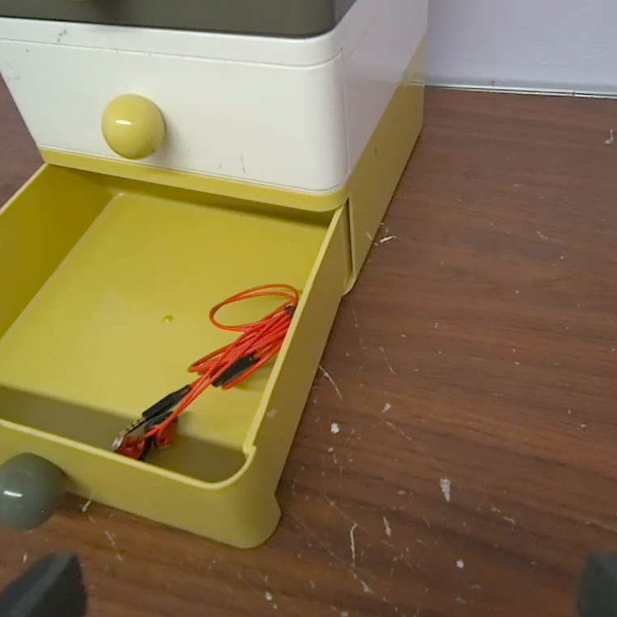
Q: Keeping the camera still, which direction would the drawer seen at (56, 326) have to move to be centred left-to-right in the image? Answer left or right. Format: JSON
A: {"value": "right"}
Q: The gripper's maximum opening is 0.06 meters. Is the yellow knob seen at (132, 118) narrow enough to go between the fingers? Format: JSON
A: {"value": true}
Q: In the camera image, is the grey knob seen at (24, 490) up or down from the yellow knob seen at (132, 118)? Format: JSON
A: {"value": "down"}
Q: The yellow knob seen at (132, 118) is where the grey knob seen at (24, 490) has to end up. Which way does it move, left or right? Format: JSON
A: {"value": "right"}
